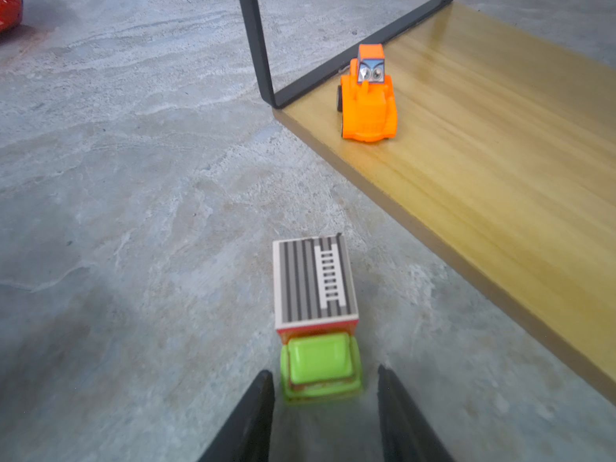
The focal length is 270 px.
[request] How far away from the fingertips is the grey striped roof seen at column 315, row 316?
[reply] About 2.9 cm
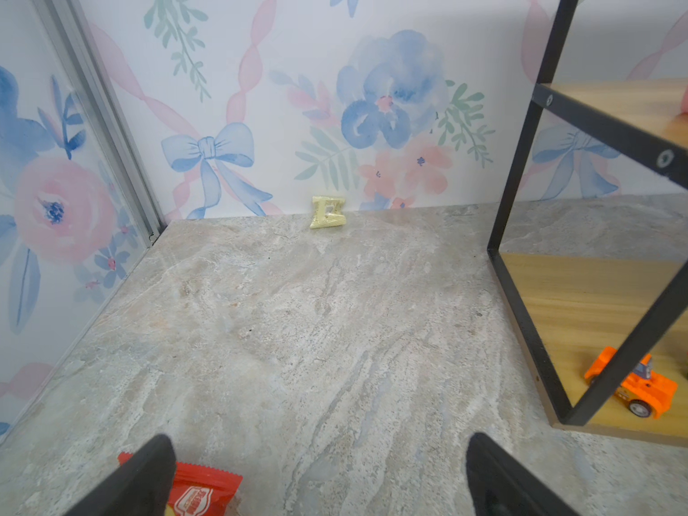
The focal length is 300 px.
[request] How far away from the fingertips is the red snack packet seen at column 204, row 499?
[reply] About 12.2 cm
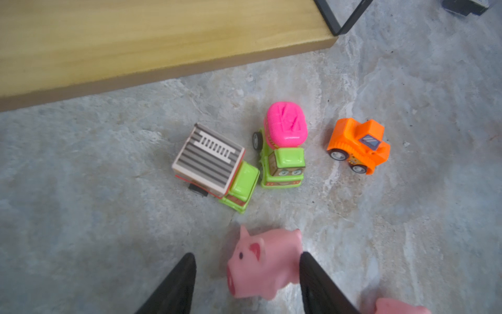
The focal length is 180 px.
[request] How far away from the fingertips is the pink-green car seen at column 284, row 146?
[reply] About 6.5 cm
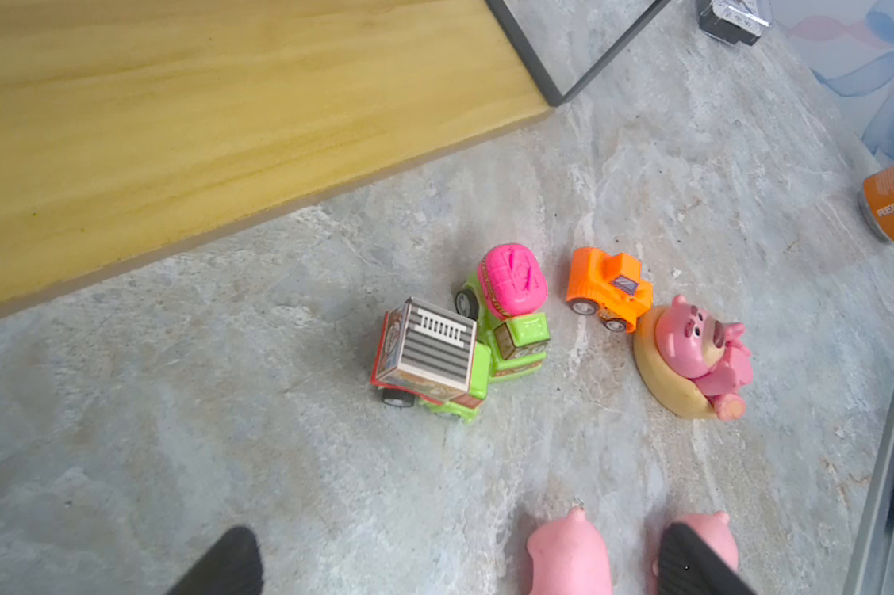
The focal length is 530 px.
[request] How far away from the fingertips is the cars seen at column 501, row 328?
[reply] About 13.1 cm
